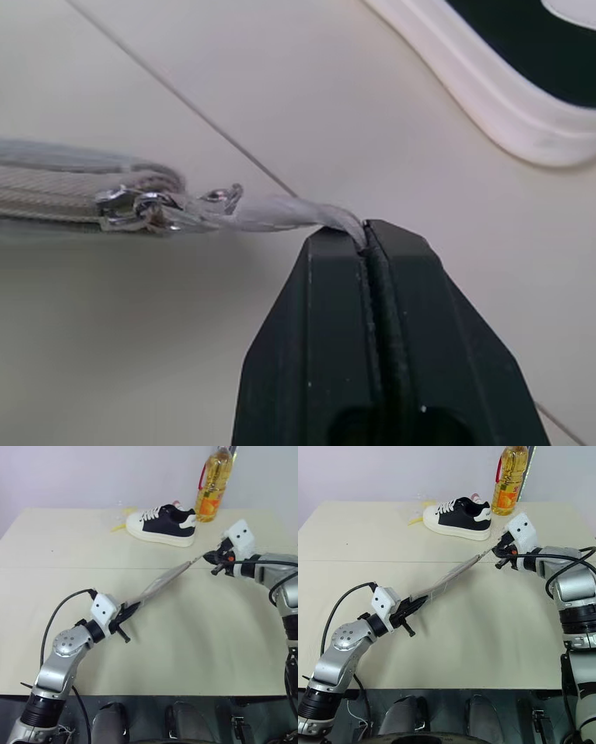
What depth does the camera see the slider at <141, 204> at? Use centimeters.
Answer:
10 centimetres
Compute the depth of pixel <488, 343> in camera coordinates. Use centimeters.
Answer:
7 centimetres
Between pixel <446, 327> and pixel <398, 27>, which is at greater depth?
Answer:
pixel <398, 27>
